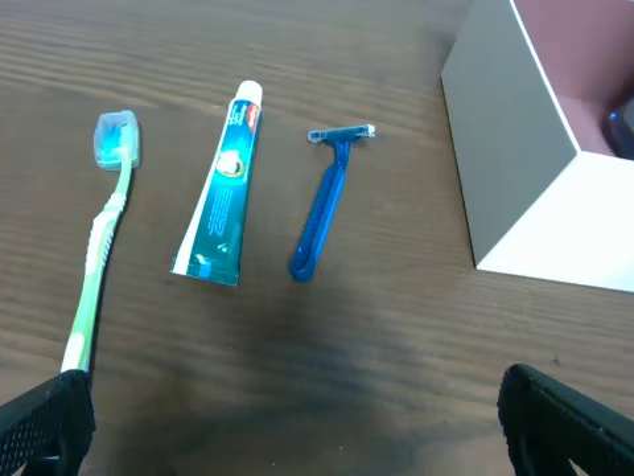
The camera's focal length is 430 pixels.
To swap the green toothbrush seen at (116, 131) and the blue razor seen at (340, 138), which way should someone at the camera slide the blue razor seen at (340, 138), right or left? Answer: left
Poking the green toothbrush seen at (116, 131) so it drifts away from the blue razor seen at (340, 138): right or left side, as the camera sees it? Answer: right
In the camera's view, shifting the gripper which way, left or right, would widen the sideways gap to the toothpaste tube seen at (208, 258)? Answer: right
